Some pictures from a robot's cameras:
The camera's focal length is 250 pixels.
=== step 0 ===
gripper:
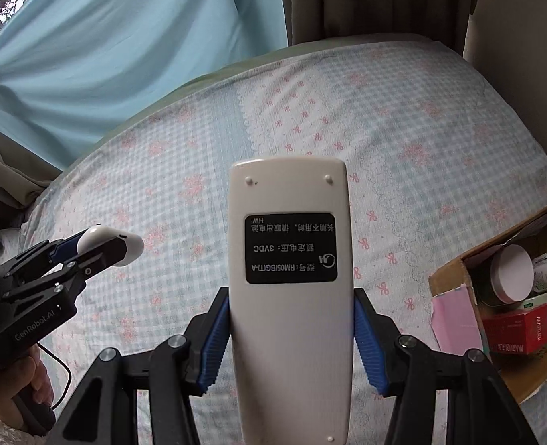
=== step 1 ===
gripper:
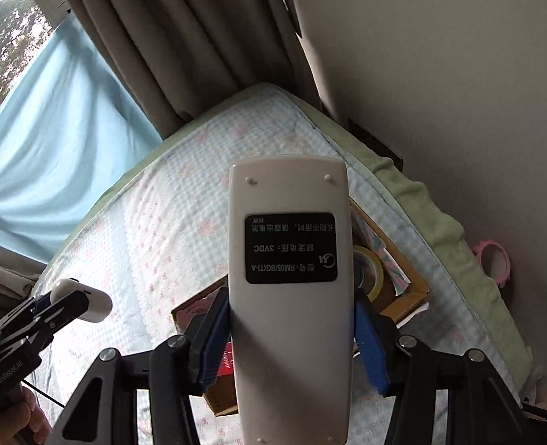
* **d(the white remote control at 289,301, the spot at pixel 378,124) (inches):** 27
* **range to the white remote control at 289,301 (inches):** 4
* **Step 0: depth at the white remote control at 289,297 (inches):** 4
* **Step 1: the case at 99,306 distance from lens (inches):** 6
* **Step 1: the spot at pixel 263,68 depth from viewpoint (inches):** 29
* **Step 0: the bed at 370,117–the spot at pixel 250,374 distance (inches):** 16
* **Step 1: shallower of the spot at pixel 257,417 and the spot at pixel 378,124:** spot at pixel 257,417
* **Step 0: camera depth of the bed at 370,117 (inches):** 14
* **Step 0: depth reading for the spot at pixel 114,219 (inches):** 16
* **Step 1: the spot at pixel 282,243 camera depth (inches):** 4
